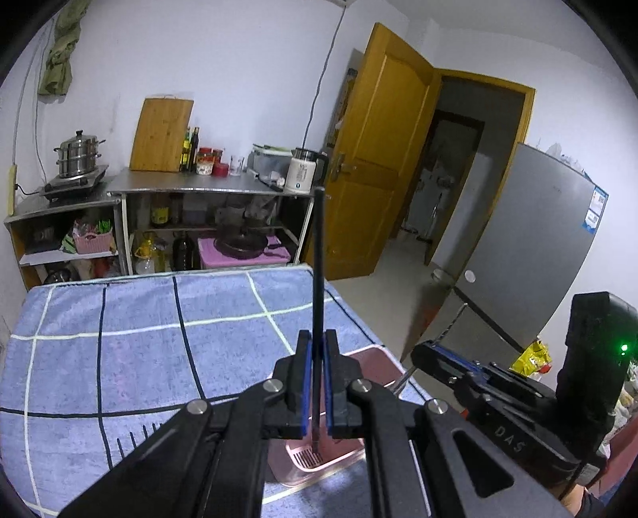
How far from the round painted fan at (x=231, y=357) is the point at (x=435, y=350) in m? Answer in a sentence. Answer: I can't tell, because I don't see any round painted fan.
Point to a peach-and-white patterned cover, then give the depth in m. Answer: I can't find the peach-and-white patterned cover in this picture.
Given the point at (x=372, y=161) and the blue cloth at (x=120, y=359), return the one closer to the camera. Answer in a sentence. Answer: Between the point at (x=372, y=161) and the blue cloth at (x=120, y=359), the one closer to the camera is the blue cloth at (x=120, y=359).
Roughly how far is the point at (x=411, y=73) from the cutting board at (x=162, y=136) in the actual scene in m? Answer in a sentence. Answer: Between the point at (x=411, y=73) and the cutting board at (x=162, y=136), the distance is 1.64 metres.
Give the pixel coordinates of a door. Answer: (x=379, y=159)
